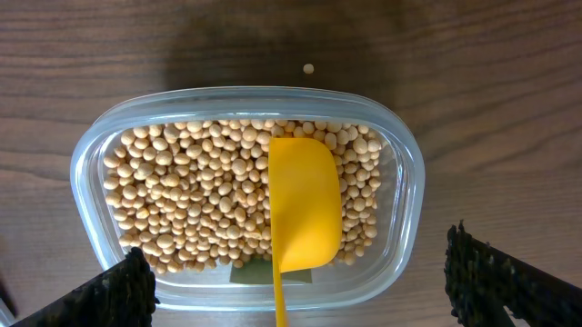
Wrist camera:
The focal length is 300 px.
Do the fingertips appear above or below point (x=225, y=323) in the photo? Above
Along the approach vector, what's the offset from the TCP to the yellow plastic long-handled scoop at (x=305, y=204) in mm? 41mm
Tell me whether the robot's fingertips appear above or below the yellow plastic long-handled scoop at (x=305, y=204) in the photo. Below
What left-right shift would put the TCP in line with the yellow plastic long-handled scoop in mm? Right by 7mm
